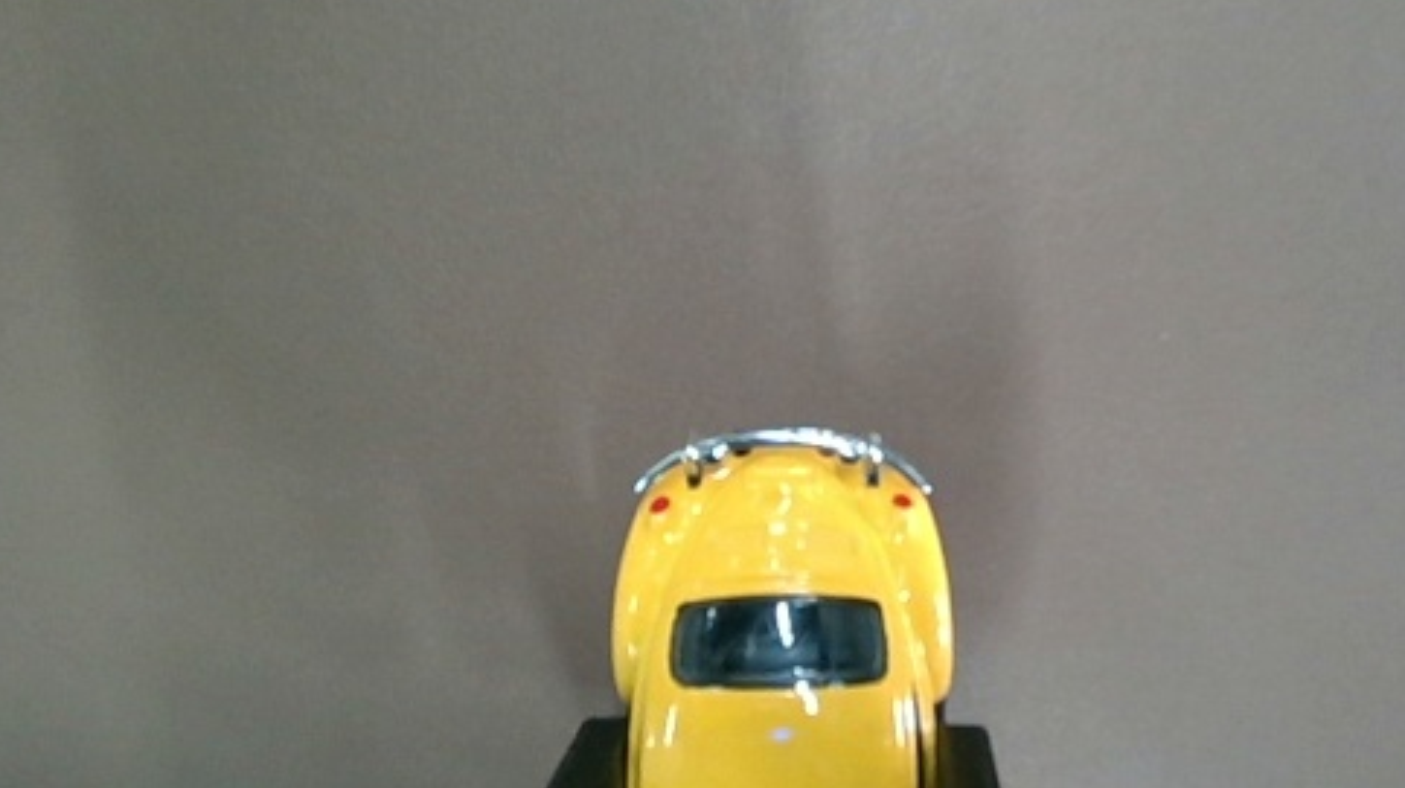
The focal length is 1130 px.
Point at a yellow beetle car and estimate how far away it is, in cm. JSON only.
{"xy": [783, 638], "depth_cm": 14.5}
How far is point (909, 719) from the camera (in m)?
0.146
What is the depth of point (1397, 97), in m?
0.179
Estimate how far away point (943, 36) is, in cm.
17.3
